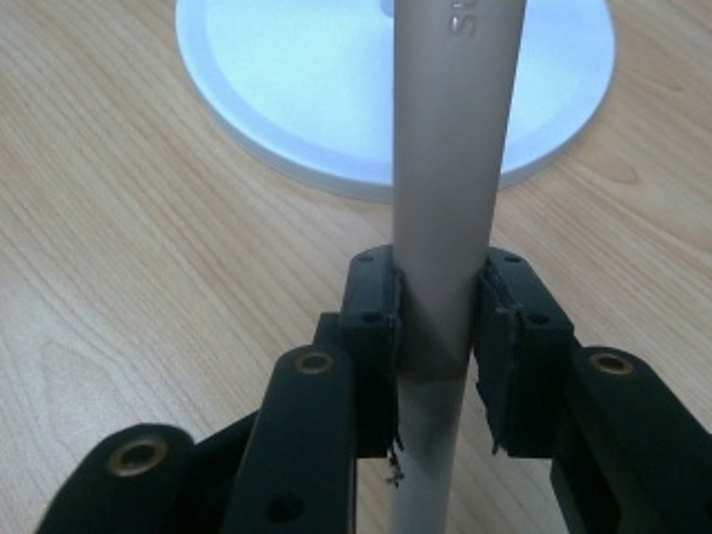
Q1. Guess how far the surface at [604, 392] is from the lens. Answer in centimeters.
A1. It's about 6.2 centimeters away.

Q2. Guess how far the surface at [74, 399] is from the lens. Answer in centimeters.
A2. It's about 16.8 centimeters away.

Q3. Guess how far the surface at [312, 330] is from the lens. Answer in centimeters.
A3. It's about 17.8 centimeters away.

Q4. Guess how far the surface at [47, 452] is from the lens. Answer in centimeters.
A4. It's about 16.1 centimeters away.

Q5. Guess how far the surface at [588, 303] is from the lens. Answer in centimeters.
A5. It's about 18.3 centimeters away.

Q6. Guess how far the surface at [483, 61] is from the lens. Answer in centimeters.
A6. It's about 6.6 centimeters away.

